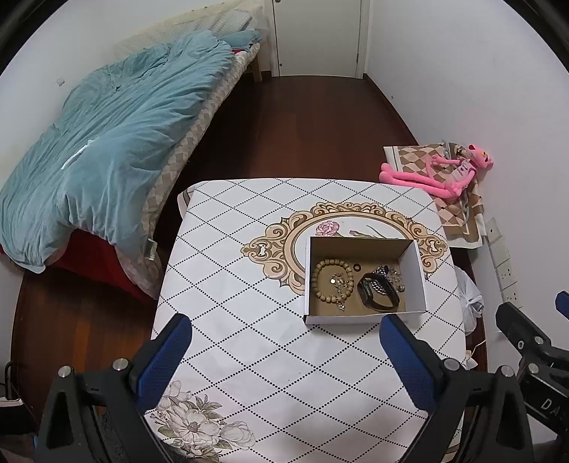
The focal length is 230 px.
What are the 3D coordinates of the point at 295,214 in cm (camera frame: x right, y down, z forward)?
(2.2, -3.5, 46.6)

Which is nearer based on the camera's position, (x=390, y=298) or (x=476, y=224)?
(x=390, y=298)

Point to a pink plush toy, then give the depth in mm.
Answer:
(440, 173), 826 mm

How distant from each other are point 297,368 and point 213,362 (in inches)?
5.34

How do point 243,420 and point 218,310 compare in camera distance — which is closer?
point 243,420

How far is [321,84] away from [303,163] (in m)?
1.264

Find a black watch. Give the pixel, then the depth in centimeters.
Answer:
(378, 297), 35.9 centimeters

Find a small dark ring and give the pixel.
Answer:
(356, 268)

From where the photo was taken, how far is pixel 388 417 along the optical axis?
247 mm

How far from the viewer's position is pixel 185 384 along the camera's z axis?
0.293m

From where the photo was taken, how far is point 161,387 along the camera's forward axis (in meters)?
0.068

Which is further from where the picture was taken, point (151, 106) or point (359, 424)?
point (151, 106)

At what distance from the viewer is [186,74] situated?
74.5 centimetres

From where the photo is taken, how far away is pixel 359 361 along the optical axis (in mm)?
307

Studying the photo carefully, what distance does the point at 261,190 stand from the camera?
506 millimetres

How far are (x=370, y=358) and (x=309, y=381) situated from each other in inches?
4.07

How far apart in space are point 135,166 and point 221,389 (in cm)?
50.1

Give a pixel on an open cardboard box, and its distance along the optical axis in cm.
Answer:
[415, 269], 32.5 cm

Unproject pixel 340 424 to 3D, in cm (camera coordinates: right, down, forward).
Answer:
(8.7, 28.9, 25.1)

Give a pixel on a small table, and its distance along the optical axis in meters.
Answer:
(244, 331), 0.344 meters

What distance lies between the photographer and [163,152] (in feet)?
1.822

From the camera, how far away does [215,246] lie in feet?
1.424

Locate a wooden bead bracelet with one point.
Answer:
[321,282]
